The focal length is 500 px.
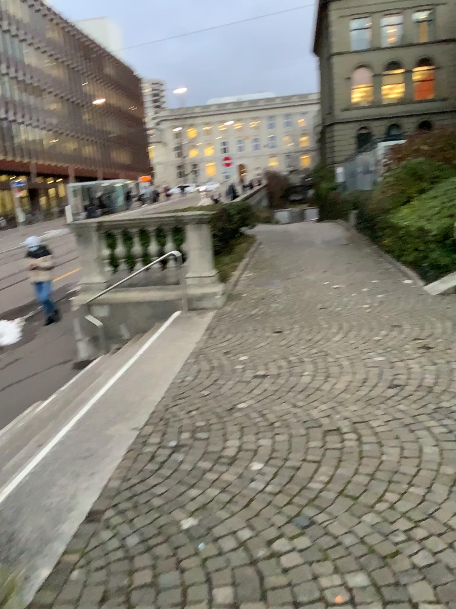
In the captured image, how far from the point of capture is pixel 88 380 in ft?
16.0

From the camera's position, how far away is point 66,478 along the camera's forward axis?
306 centimetres

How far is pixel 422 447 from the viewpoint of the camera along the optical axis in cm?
302

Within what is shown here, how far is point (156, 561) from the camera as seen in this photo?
89.6 inches

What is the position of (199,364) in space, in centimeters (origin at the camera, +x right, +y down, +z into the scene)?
(-27, 64, 486)

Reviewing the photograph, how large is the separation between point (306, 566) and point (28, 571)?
1221mm

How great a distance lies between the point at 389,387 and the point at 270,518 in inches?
73.3

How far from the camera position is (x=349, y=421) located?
3420 mm

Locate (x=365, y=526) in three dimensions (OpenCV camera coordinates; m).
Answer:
(0.65, 1.06, 2.34)

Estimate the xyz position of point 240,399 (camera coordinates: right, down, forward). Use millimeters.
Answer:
(102, 807, 3984)

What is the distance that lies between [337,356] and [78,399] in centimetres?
240

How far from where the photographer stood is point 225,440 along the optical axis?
11.0ft

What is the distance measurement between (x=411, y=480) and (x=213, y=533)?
108 cm

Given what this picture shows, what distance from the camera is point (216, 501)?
2.69 m

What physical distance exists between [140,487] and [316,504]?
101 cm

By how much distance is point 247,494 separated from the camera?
2.72 metres

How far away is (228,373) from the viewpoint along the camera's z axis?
15.0ft
